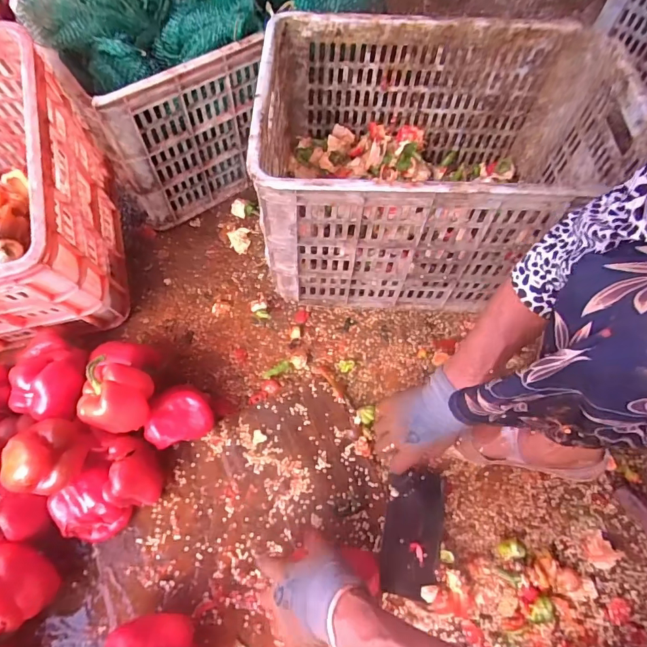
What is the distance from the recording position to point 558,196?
516 millimetres

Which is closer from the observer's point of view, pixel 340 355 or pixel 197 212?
pixel 340 355

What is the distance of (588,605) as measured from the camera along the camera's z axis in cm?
56.7

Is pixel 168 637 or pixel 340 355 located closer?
pixel 168 637

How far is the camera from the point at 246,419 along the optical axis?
0.67 metres

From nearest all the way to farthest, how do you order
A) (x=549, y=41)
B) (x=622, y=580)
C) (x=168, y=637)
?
(x=168, y=637) < (x=622, y=580) < (x=549, y=41)

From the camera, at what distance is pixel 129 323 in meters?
0.76

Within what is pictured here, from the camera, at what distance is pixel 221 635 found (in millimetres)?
540

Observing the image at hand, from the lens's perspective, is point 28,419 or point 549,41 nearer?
point 28,419

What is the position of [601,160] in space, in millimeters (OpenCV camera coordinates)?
(423, -250, 675)

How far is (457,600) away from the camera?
55.0 cm

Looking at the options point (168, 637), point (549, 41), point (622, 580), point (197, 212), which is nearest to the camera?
point (168, 637)

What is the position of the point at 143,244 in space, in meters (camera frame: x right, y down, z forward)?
(-0.356, -0.157, 0.855)

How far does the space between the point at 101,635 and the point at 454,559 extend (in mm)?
453

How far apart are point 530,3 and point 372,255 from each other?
1150 mm

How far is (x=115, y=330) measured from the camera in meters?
0.76

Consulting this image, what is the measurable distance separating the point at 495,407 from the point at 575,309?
0.12 m

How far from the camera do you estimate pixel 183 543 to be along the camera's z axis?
0.59 meters

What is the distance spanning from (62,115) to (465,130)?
68.9cm

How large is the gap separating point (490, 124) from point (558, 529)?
27.07 inches

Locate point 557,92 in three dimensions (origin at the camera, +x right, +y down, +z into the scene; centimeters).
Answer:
(40.6, -40.1, 76.6)

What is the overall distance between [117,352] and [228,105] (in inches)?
17.66

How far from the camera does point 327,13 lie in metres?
0.66
